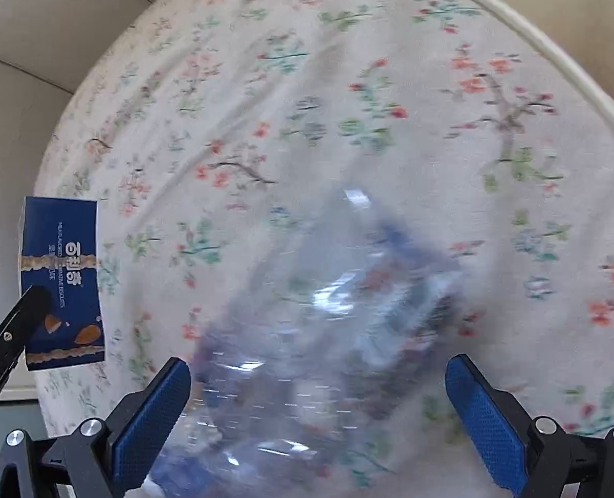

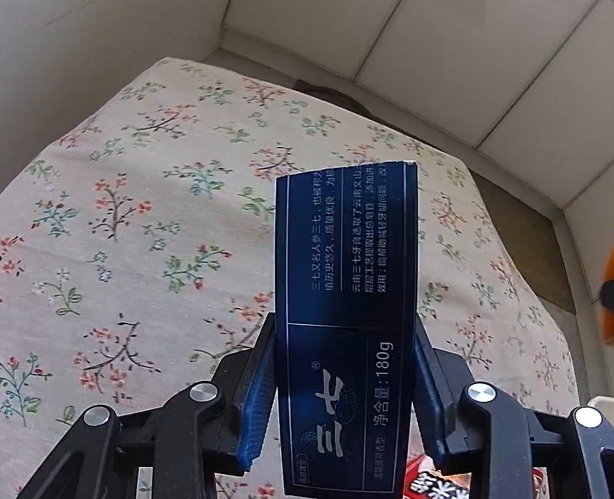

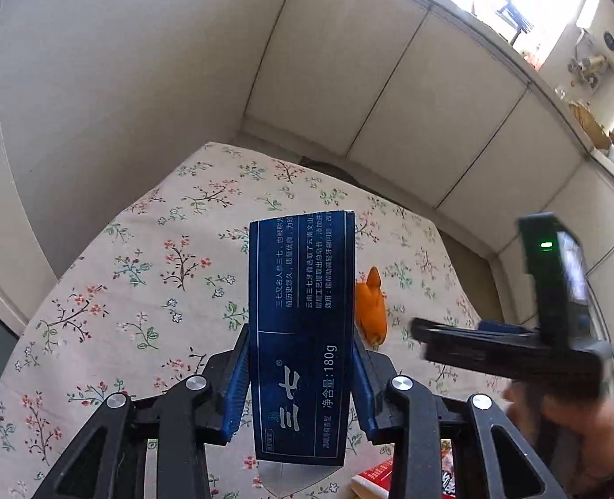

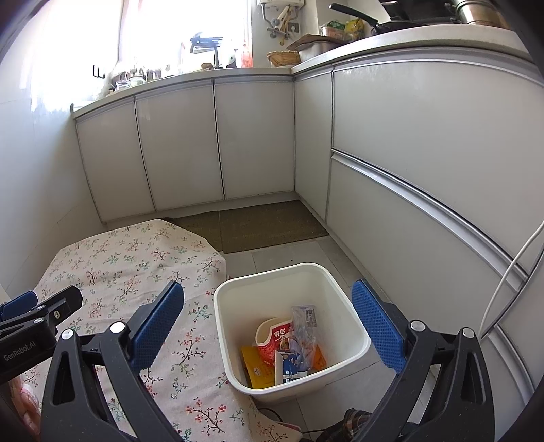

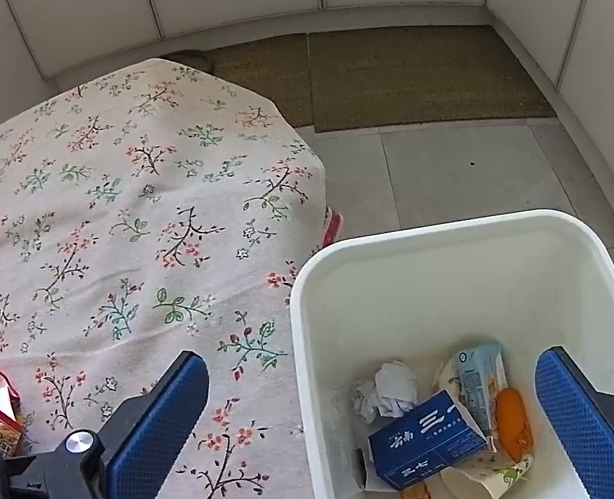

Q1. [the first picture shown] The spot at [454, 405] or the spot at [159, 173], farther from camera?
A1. The spot at [159, 173].

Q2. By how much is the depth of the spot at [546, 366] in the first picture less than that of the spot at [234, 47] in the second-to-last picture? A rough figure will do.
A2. 979 millimeters.

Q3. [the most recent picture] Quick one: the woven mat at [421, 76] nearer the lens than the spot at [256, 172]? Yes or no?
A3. No.

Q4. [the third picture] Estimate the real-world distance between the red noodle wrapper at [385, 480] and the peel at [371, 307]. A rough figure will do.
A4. Around 174 millimeters.

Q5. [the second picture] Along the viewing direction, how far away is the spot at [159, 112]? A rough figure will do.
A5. Around 324 millimeters.

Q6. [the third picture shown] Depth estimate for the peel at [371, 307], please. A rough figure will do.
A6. Around 277 millimeters.

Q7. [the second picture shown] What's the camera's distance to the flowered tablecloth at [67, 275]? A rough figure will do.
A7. Around 213 millimeters.

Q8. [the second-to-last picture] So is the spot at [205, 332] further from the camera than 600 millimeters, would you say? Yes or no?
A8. No.

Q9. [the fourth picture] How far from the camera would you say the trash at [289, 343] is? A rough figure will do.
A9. Around 439 millimeters.

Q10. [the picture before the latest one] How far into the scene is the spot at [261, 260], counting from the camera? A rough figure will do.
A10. Around 829 millimeters.

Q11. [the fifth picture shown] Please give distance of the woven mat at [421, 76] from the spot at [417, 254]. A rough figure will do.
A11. Around 649 millimeters.

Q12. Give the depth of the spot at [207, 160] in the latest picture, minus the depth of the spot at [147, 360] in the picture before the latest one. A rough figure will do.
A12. 312 millimeters.

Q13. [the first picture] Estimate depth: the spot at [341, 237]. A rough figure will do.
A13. Around 133 millimeters.

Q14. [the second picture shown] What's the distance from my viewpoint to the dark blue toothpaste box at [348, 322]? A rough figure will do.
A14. Around 99 millimeters.

